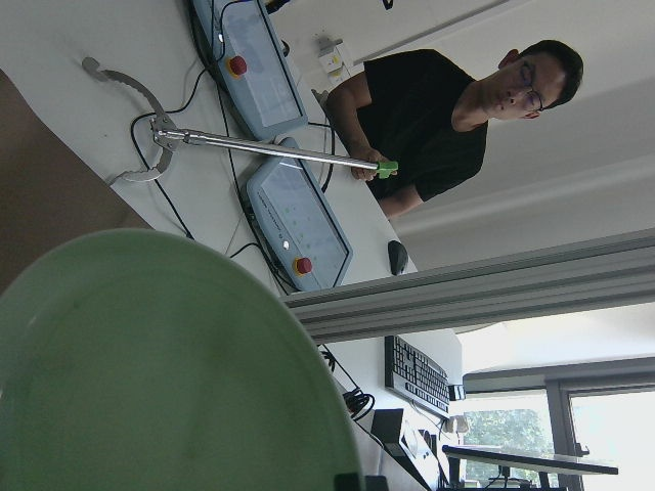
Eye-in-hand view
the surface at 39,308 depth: 19.1 cm.
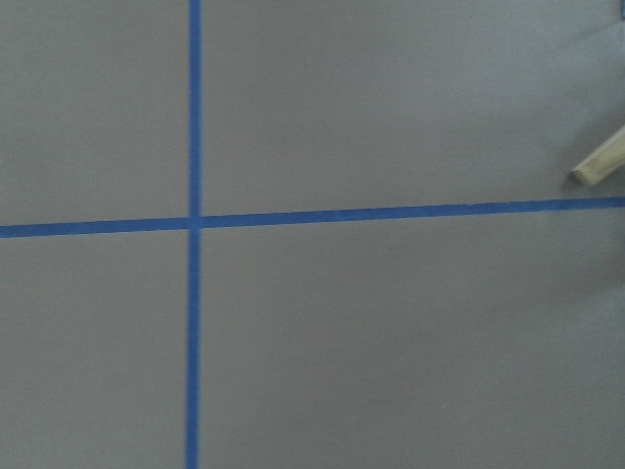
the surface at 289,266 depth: 39.8 cm.
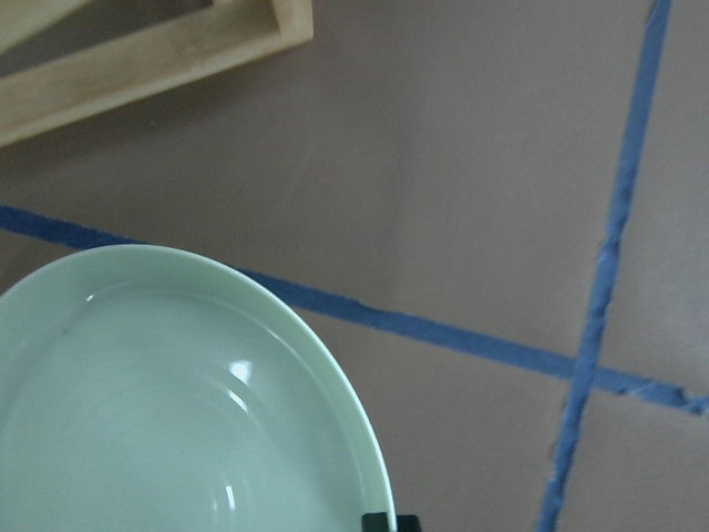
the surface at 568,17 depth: 24.2 cm.
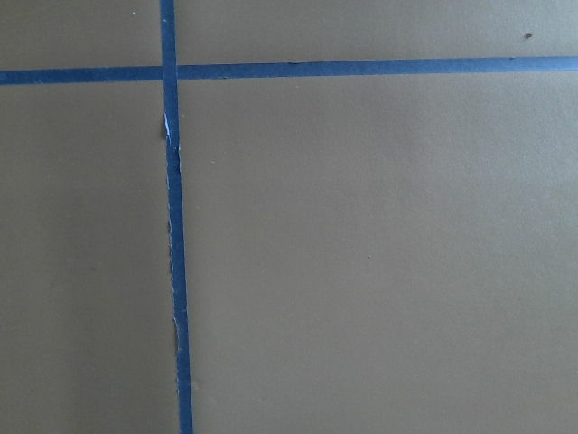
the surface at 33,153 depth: 29.0 cm.
